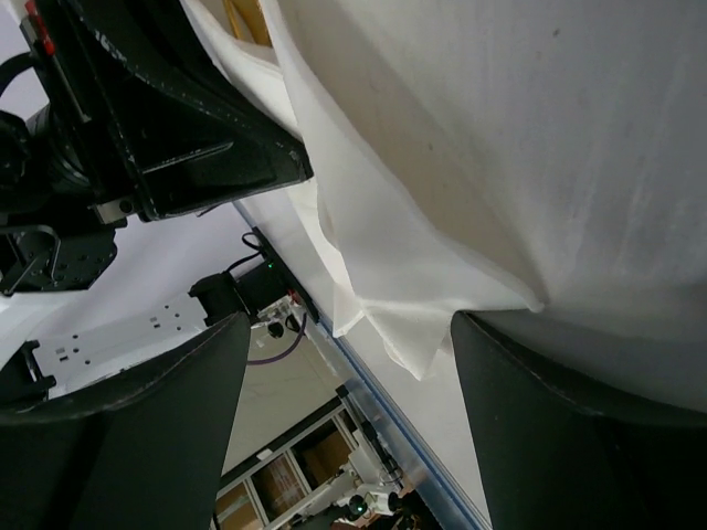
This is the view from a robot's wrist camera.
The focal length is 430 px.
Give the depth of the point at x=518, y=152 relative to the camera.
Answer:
roughly 3.1 in
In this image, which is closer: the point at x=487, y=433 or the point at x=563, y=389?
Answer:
the point at x=563, y=389
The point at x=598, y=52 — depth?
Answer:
roughly 2.2 in
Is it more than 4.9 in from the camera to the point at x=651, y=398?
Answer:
no
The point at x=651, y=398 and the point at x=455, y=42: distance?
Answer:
roughly 3.1 in
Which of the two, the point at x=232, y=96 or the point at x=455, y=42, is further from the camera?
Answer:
the point at x=232, y=96
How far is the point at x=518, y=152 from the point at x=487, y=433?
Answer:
roughly 2.9 in
